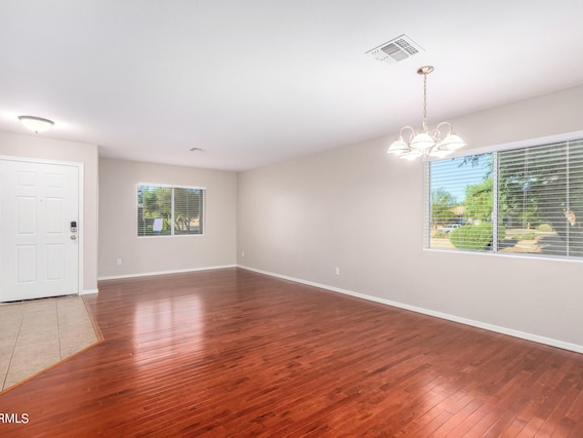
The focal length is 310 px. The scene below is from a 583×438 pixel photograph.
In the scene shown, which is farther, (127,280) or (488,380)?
(127,280)

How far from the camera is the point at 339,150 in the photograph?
18.0 feet

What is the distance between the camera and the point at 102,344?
307 cm

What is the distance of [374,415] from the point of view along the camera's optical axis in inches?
78.6

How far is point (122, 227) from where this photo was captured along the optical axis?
650 centimetres

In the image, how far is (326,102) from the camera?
133 inches

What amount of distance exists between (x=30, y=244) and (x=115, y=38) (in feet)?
13.3

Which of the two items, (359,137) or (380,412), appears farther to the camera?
(359,137)

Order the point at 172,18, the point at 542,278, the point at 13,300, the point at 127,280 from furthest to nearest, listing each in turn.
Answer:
the point at 127,280 > the point at 13,300 > the point at 542,278 > the point at 172,18

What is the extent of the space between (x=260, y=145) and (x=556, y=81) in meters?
3.83

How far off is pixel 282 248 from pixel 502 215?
4.19 metres

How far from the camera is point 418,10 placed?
194 cm

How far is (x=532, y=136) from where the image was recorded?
10.8 ft

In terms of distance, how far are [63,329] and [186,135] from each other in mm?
3010

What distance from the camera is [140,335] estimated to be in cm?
331

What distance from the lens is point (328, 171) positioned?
5700mm

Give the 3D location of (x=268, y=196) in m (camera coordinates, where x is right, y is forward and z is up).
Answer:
(-0.53, 7.18, 0.53)

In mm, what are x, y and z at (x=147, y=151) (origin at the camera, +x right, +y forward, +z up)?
(-2716, 5695, 1271)

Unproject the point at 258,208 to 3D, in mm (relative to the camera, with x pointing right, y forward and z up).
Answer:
(-810, 7511, 253)

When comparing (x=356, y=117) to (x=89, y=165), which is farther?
(x=89, y=165)

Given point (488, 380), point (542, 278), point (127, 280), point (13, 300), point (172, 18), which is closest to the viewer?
point (172, 18)

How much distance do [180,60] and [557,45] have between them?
2900 mm

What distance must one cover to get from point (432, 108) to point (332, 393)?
3.17 meters
